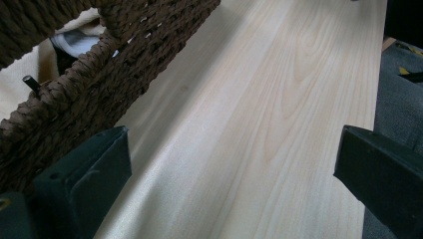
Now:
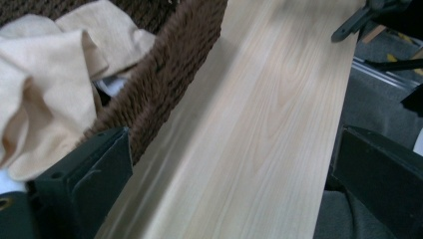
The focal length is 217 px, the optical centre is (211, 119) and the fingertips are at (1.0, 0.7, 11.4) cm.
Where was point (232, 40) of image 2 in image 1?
[236, 9]
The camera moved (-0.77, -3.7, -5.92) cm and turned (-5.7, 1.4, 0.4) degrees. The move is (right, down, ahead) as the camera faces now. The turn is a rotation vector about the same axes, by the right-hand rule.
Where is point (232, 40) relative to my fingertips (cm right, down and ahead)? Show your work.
In image 1: (236, 9)
Lens distortion: small
With the camera's turn undone = (236, 9) rotated by (5.7, -1.4, -0.4) degrees = (231, -20)
Disparity in y = -20 - 40 = -60 px
Pixels from centre = -20 - 119 = -139 px
Depth = (focal length * move down - pixels from centre * move ahead) / disparity = (217 * (-3.7) - (-139) * (-5.92)) / (-60) = (-802.9 - 822.88) / (-60) = -1625.78 / (-60) = 27.1 cm
Right of the camera = (x - centre x) * depth / focal length = (232 - 211) * 27.1 / 217 = 2.6 cm
Down from the camera = (y - centre y) * depth / focal length = (40 - 119) * 27.1 / 217 = -9.9 cm
From the fingertips = (right, down, depth) - fingertips = (2.6, -9.9, 27.1) - (1.0, 0.7, 11.4) = (1.6, -10.6, 15.7) cm
Between the fingers? no
